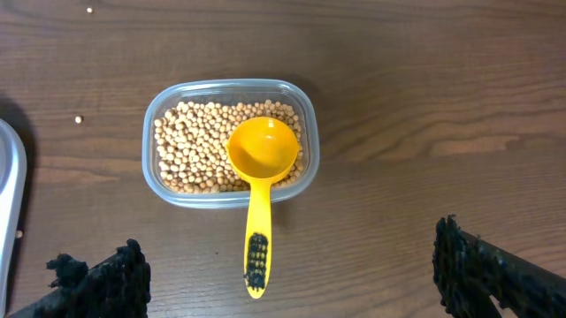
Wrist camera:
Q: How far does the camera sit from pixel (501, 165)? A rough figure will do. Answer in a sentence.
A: In this image, the depth of pixel (501, 165) is roughly 0.35 m.
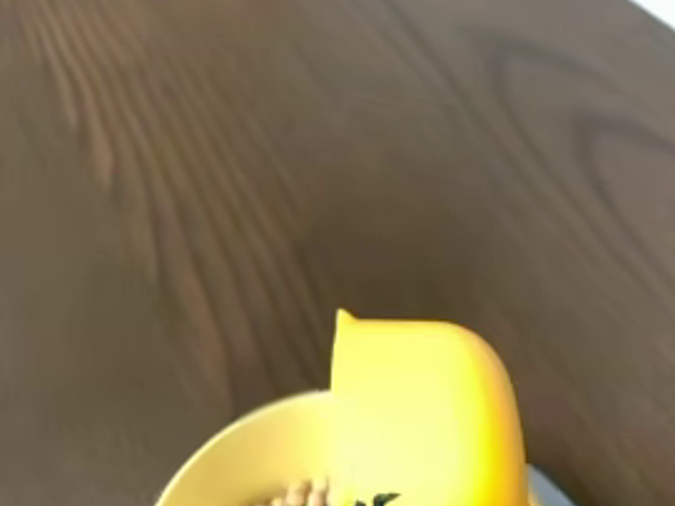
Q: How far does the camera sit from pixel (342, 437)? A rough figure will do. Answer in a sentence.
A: In this image, the depth of pixel (342, 437) is roughly 0.12 m.
